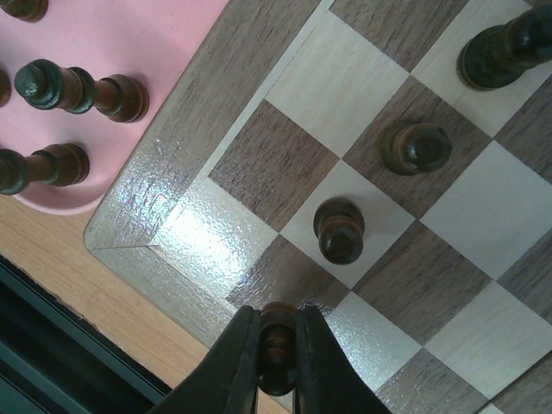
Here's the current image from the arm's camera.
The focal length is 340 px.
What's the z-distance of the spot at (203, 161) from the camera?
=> Looks like 11 centimetres.
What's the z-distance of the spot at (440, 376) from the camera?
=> Looks like 11 centimetres.
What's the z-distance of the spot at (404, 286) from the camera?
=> Looks like 11 centimetres.
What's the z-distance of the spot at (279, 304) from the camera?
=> Looks like 10 centimetres.
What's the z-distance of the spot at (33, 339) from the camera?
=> Looks like 18 centimetres.
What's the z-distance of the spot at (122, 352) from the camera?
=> Looks like 18 centimetres.
